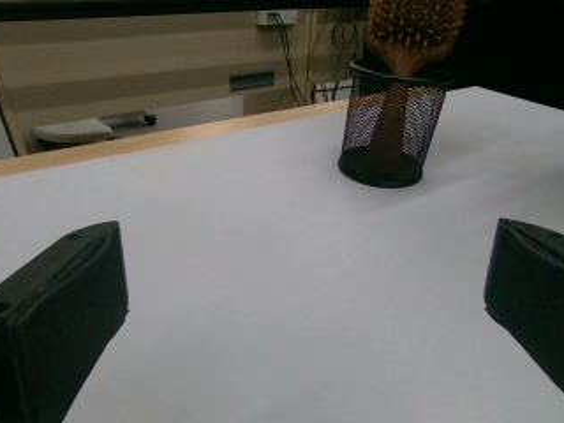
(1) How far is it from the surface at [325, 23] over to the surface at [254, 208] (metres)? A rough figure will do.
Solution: Around 1.50 metres
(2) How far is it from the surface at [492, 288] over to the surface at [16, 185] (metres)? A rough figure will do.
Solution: Around 0.38 metres
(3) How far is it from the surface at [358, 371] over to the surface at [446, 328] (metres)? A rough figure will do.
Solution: Around 0.06 metres
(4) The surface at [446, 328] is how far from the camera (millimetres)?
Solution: Around 221 millimetres
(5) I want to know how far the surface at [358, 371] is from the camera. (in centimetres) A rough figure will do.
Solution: Around 20 centimetres
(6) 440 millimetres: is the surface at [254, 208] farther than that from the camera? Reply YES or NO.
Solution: NO
